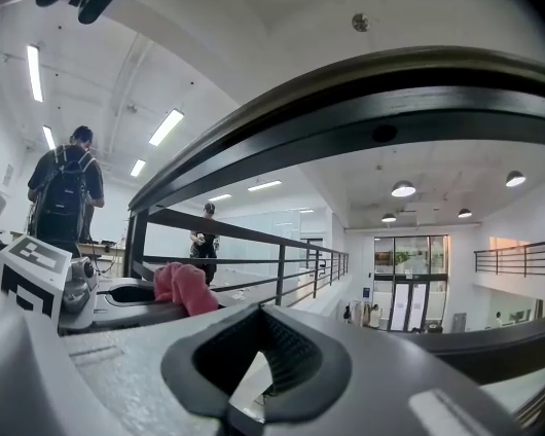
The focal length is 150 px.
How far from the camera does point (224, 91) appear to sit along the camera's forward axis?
3.492 feet

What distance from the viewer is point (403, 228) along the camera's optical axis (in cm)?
535.8

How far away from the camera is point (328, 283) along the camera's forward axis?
3.145m

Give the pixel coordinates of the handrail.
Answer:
[390, 98]

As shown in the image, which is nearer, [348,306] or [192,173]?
[192,173]

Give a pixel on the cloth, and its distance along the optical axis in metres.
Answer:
[184,287], 0.134 metres

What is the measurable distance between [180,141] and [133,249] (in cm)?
377.9

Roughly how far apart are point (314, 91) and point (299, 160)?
0.069 m

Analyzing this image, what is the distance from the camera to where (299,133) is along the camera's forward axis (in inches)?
4.99

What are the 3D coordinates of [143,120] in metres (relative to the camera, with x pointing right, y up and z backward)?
(-2.717, 2.168, -2.458)

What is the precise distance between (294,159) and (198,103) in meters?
3.269

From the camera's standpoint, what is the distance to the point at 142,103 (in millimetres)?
2080

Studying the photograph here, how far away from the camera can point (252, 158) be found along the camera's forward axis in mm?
162

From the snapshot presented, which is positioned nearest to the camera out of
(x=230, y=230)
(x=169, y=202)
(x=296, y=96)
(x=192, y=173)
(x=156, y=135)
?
(x=296, y=96)

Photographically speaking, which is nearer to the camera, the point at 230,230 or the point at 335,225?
the point at 230,230

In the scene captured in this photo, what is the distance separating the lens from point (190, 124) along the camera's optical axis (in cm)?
276.0

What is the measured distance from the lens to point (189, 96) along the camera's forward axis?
218.1 cm

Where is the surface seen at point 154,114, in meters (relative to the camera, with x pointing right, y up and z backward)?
(-2.339, 2.168, -2.386)

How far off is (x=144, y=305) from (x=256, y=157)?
0.642 ft
